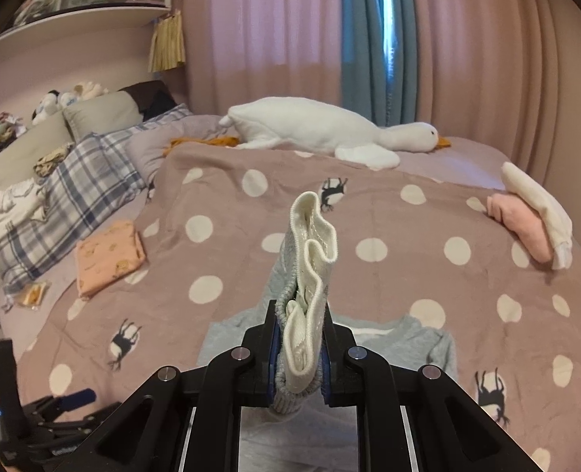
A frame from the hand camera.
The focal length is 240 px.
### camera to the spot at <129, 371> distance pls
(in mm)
279 millimeters from the camera.

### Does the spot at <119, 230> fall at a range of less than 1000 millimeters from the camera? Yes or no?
yes

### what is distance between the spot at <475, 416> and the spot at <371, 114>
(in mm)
1306 millimeters or so.

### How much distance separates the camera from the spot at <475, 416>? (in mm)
It's about 38 millimeters away.

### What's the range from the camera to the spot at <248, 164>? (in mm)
597 millimeters or so.

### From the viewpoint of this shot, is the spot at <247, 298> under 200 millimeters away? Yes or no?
no

